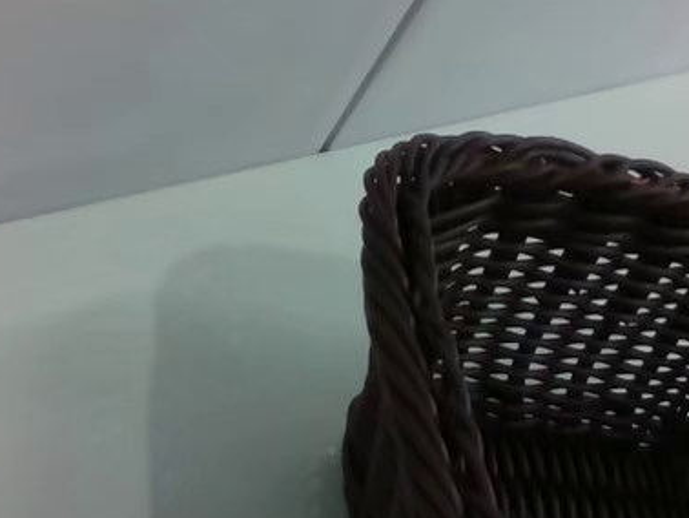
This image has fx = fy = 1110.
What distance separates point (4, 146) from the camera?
30.3 cm

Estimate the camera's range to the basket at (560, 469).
37.3 cm

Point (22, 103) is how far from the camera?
29.4 cm

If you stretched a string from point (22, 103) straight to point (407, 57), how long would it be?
15.9 cm

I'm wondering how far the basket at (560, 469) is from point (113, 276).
16.0 cm

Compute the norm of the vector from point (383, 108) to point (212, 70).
10.6 cm

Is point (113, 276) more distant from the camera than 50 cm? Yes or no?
no

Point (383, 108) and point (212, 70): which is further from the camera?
point (383, 108)

